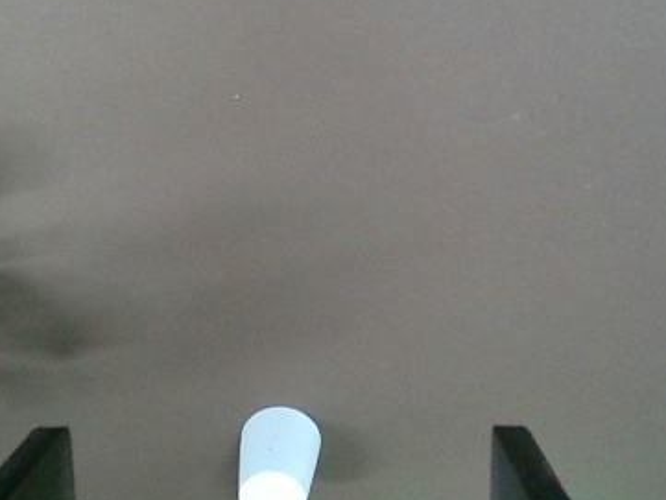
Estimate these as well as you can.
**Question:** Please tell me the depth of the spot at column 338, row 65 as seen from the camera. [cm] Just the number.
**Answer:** 56.0

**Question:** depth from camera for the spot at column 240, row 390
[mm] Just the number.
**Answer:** 673

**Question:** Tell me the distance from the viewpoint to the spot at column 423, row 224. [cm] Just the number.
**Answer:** 61.1

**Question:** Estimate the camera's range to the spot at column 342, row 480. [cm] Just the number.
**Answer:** 71.3

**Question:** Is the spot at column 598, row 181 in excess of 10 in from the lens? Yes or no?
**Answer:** Yes

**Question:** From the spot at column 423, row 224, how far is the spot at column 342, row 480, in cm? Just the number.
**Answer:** 27.5

